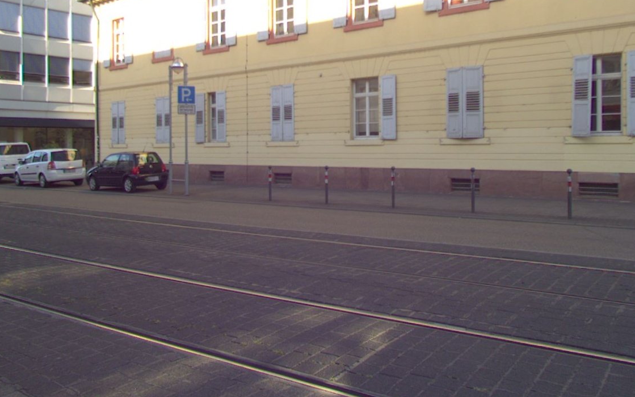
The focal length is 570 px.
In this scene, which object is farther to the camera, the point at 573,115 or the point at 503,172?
the point at 503,172

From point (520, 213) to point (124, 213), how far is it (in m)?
9.48

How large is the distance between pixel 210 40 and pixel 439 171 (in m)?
11.5

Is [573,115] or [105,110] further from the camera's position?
[105,110]

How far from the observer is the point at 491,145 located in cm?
1624

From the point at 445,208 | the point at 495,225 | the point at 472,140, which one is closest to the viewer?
the point at 495,225

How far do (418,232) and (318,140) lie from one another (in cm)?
1015

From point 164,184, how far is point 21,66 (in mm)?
23318

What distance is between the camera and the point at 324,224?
1150 centimetres

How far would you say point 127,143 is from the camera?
26.6 metres

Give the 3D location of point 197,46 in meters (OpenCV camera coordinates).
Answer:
(-5.09, -6.21, 23.23)

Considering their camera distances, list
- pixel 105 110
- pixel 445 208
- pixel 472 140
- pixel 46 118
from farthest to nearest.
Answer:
pixel 46 118 > pixel 105 110 > pixel 472 140 > pixel 445 208

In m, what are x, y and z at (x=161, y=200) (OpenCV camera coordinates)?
(-5.00, 0.06, 17.99)

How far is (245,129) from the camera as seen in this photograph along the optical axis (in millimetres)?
21965

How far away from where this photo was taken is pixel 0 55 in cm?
3598

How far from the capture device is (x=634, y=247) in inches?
346

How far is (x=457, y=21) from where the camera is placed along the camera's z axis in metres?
16.5

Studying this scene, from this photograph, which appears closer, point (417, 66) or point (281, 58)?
point (417, 66)

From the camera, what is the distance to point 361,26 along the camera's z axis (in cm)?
1839

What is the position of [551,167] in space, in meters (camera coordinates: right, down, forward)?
(6.21, -0.83, 15.38)

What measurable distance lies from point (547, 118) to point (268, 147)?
9972 mm

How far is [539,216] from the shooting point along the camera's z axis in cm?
1226

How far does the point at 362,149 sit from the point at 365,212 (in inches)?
205
